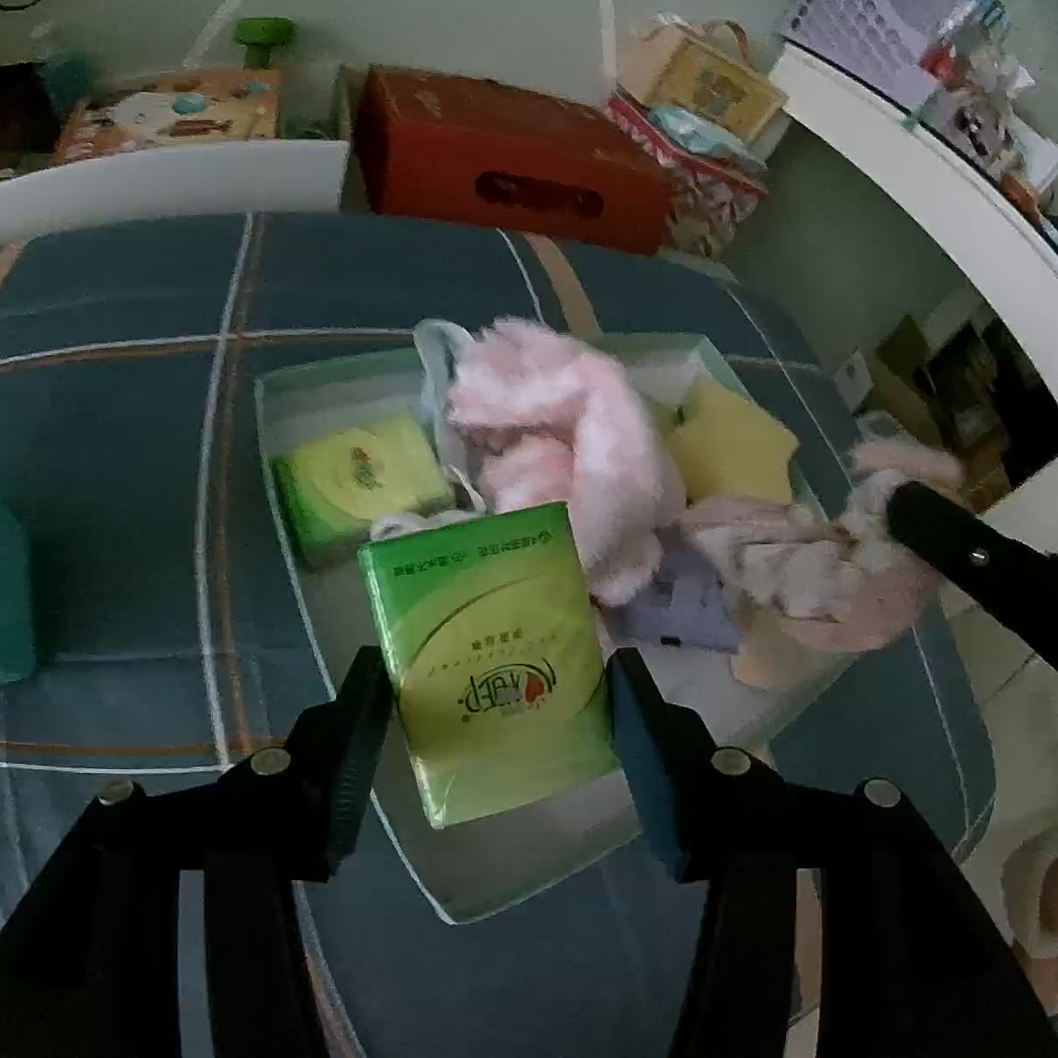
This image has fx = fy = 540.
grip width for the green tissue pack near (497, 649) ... 45 millimeters.
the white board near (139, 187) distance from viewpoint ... 296 millimeters.
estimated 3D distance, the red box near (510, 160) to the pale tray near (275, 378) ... 384 millimeters.
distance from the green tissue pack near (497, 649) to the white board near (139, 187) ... 451 millimeters.
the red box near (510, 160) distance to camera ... 440 millimeters.
